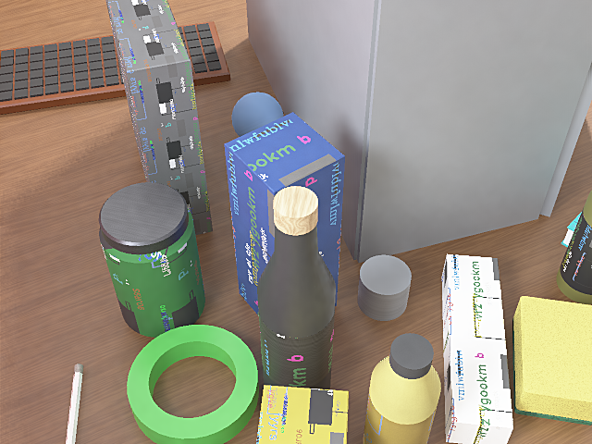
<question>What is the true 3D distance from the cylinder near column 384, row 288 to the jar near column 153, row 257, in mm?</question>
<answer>~215 mm</answer>
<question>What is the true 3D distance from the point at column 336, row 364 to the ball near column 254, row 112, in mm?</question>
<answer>~316 mm</answer>
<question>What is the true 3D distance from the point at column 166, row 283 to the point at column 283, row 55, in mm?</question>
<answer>~347 mm</answer>
